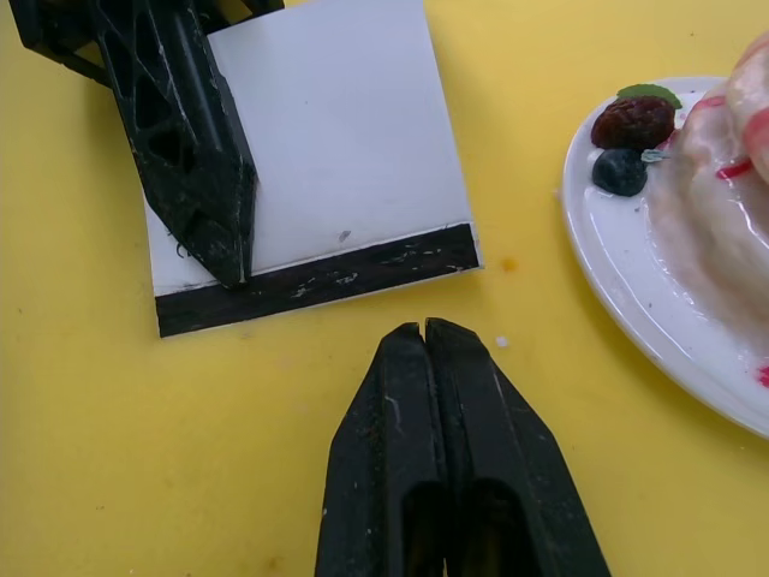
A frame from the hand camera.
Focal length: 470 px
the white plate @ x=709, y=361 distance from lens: 11 cm
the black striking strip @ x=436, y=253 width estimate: 1 cm
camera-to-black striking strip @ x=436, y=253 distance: 12 cm
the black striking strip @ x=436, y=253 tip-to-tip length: 8 cm
